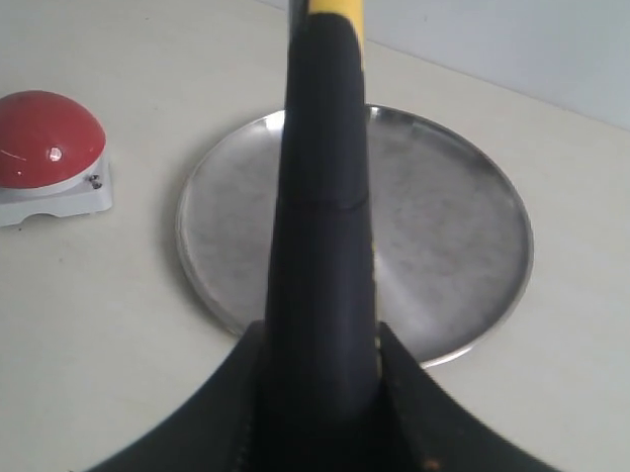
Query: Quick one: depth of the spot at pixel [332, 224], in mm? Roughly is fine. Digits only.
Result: 88
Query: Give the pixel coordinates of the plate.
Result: [449, 215]
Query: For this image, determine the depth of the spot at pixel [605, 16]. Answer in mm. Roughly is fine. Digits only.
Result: 405
